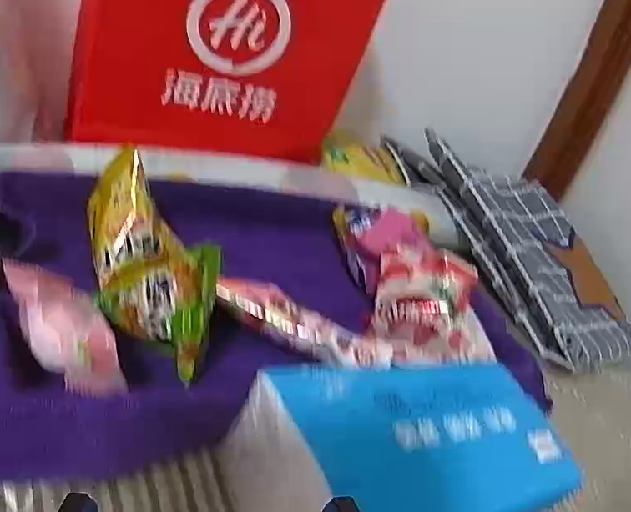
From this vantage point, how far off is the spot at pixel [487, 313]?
Approximately 37.0 cm.
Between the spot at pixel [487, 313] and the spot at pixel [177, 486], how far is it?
Approximately 26.4 cm.
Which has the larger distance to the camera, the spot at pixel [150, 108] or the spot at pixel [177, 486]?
The spot at pixel [150, 108].
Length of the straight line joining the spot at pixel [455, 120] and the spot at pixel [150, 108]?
Approximately 44.5 cm.
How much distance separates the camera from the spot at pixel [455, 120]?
Approximately 69.0 cm.
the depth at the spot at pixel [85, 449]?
Approximately 16.6 cm.
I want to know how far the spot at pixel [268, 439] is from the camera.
Approximately 18.3 cm.
